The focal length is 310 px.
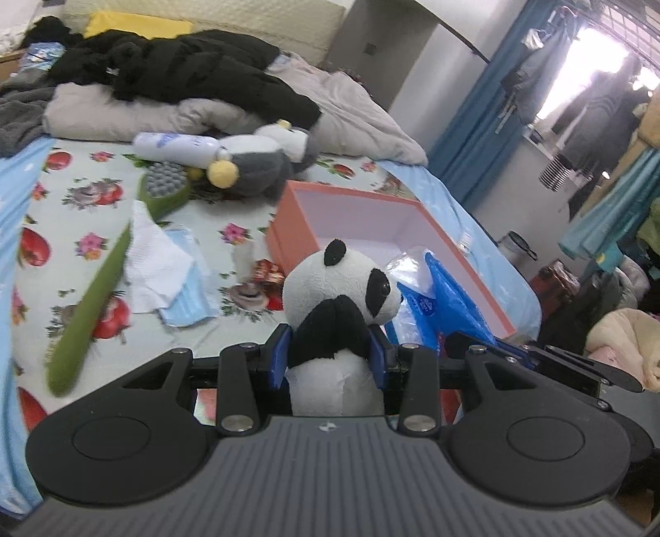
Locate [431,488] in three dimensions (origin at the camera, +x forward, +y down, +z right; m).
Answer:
(0.040, 0.040, 0.018)

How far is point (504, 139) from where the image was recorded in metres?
2.052

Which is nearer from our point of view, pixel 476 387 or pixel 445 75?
pixel 476 387

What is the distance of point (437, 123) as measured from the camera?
2.328m

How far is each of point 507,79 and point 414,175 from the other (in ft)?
4.656

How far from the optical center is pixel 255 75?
65.5 cm

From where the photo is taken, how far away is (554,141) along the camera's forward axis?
4.499ft

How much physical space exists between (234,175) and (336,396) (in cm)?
45.1

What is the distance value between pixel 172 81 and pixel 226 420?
809 mm

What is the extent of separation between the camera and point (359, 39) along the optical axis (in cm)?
187.9

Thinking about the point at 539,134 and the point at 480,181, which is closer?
the point at 539,134

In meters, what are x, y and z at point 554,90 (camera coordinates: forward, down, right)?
(1.307, -1.040, 1.386)

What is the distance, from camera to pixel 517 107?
1.306 m

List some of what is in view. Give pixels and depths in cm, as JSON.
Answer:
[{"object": "bed", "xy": [83, 215], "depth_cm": 39.2}, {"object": "panda plush", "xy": [338, 298], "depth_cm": 13.9}]

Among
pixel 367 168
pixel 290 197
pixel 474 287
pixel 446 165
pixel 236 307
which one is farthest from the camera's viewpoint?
pixel 446 165

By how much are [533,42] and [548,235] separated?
1479 mm

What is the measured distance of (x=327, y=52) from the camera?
1.859 metres

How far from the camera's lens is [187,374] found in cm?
8.3
